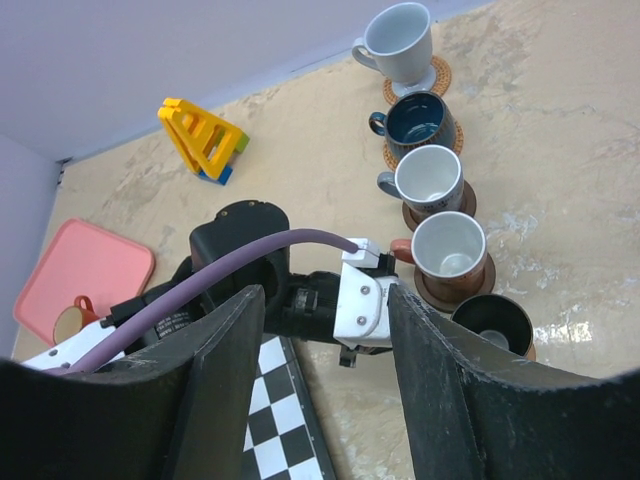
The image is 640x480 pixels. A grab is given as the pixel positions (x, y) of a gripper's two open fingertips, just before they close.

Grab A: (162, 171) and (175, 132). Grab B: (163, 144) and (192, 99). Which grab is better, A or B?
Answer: B

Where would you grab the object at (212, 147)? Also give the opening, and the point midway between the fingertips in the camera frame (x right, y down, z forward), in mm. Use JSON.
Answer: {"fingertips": [[166, 137], [199, 100]], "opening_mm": 74, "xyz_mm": [-217, -190, 587]}

